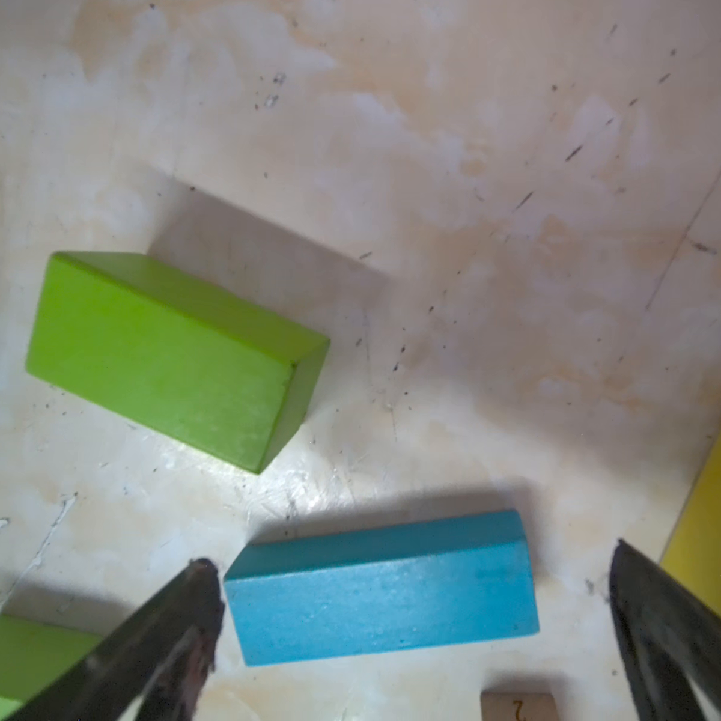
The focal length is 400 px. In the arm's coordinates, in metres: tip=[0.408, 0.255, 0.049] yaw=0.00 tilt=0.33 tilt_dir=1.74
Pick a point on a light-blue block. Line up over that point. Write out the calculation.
Light-blue block: at (419, 584)
Going straight down, the gripper lands at: (425, 506)
Error right in the picture ≈ -0.001 m
Error up in the picture ≈ -0.015 m
Picture right, in the arm's axes = (cos(yaw), sin(yaw)) = (cos(0.00), sin(0.00)) = (1.000, 0.000)
Picture up, in the arm's axes = (-sin(yaw), cos(yaw)) = (0.000, 1.000)
Move = error right · picture right + error up · picture up = -0.001 · (1.000, 0.000) + (-0.015) · (0.000, 1.000) = (-0.001, -0.015) m
Goal = tip + move = (0.408, 0.255) + (-0.001, -0.015) = (0.407, 0.240) m
Length of the move = √((-0.001)² + (-0.015)²) = 0.015 m
Lined up already (within 0.02 m)? 0.015 < 0.02, so yes
